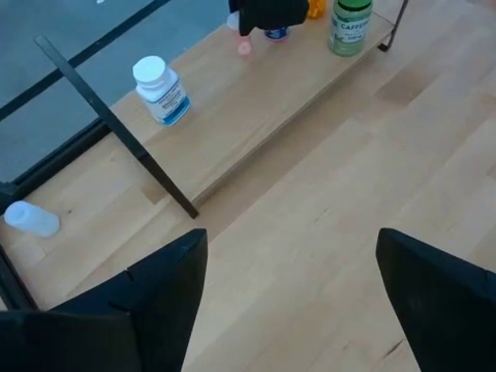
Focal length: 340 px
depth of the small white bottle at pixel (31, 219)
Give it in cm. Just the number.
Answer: 41.5
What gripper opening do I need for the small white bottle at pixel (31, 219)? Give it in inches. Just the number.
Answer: 1.4
